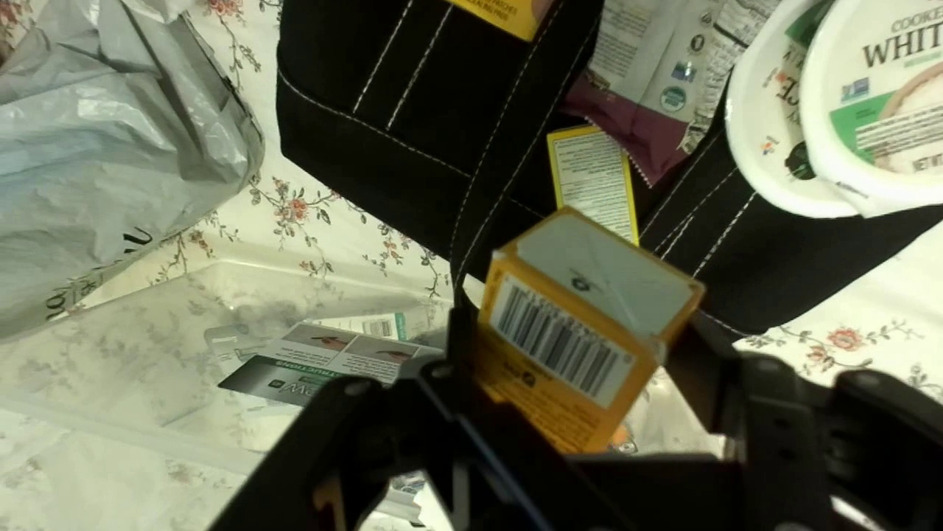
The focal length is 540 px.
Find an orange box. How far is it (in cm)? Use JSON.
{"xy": [587, 307], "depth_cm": 13.1}
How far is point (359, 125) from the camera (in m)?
0.348
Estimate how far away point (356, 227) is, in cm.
50.1
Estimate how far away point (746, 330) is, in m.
0.384
